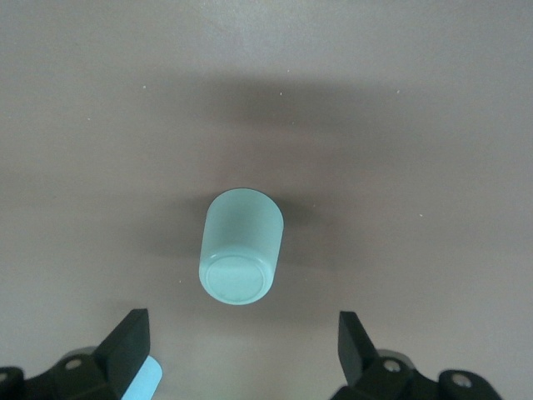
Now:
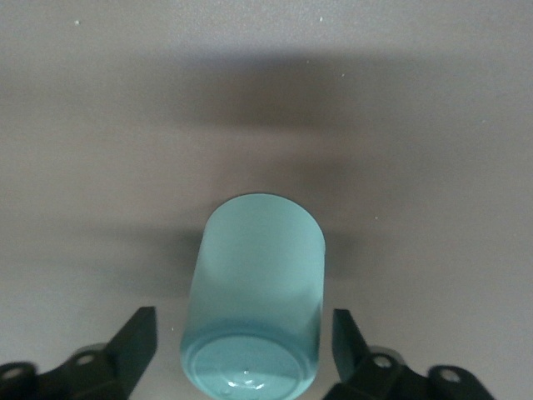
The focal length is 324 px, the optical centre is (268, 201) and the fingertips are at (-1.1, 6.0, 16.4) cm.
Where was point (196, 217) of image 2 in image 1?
[202, 198]
